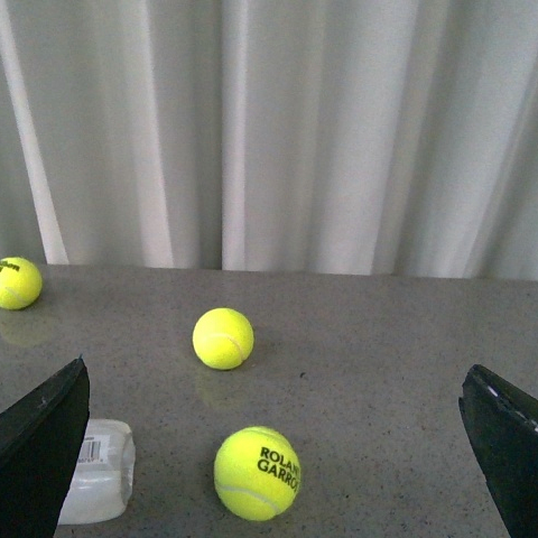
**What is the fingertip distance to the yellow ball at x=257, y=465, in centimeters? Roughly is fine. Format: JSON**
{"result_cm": 26}

